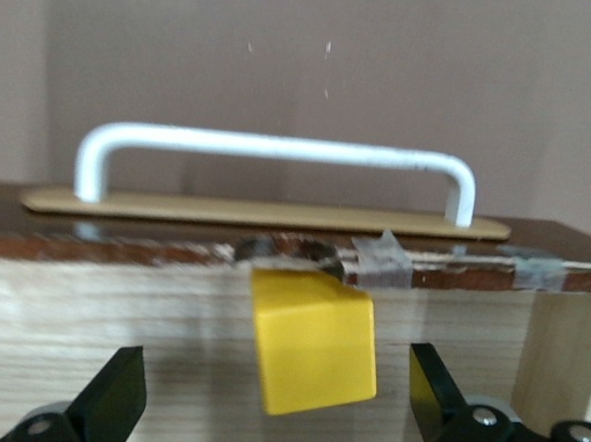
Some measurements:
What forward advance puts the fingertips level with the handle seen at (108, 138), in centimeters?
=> about 1.4cm
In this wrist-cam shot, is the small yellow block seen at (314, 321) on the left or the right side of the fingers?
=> right
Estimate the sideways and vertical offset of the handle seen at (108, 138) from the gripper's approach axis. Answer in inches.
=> left by 2.5in, up by 3.1in
